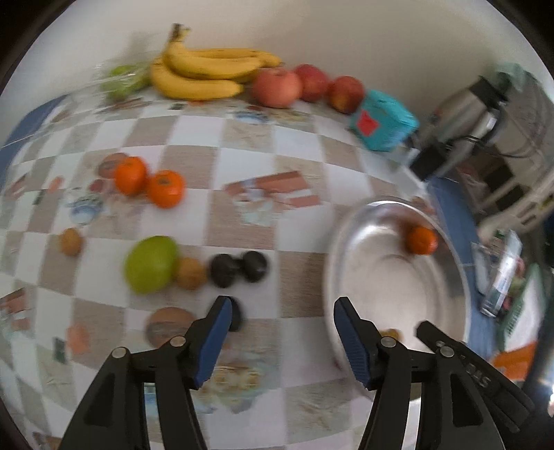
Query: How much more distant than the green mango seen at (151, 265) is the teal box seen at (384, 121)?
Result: 12.4 centimetres behind.
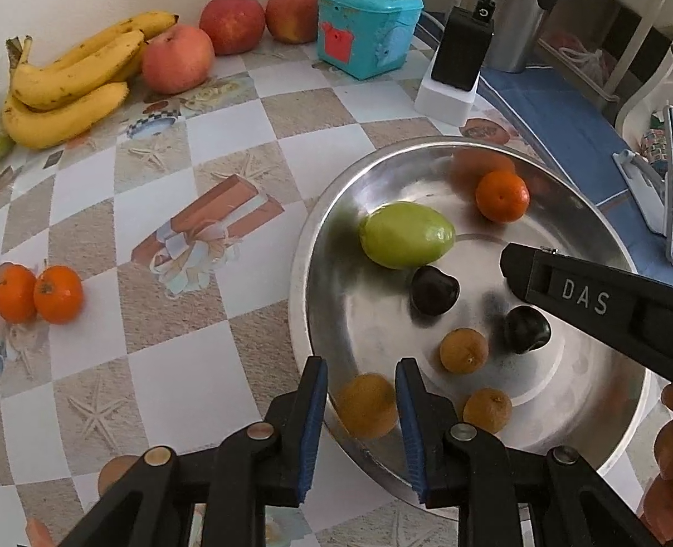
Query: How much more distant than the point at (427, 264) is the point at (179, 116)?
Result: 6.9 centimetres behind.
